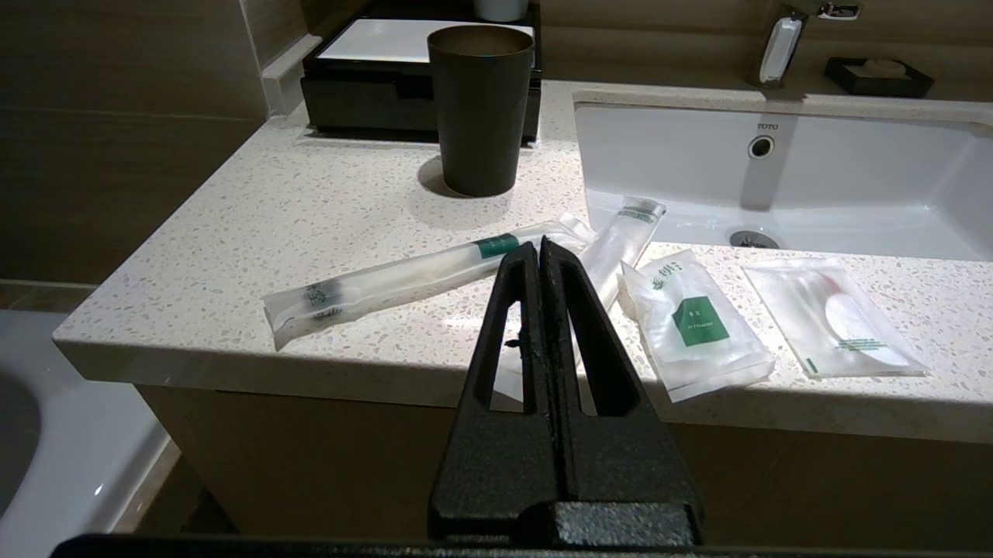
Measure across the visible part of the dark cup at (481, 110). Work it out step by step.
Real size ≈ 6.4 cm
Edges: (437, 112), (524, 109)
Apparent size = √((524 - 437)² + (112 - 109)²) = 87 px
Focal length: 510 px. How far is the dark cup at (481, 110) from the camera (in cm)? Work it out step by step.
Depth = focal length × real size / apparent size = 510 × 6.4 / 87 = 37.5 cm
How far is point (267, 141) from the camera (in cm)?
47.7
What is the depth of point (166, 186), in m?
0.585
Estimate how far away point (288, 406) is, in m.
0.315
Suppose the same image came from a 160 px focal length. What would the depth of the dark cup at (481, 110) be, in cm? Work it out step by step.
Depth = focal length × real size / apparent size = 160 × 6.4 / 87 = 11.8 cm
